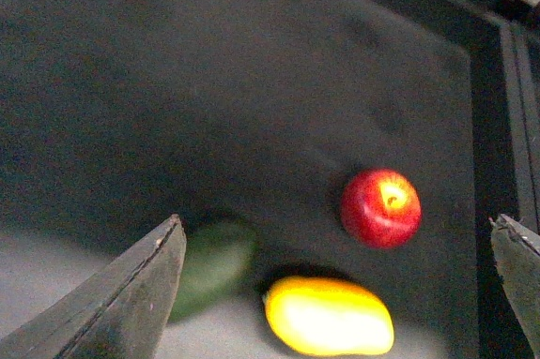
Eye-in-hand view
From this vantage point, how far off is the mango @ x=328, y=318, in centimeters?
32.3 centimeters

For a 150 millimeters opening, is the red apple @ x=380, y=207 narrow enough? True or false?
true

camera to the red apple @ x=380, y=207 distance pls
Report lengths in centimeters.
38.2 centimeters

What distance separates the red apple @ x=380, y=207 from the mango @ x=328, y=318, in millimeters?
119 millimeters

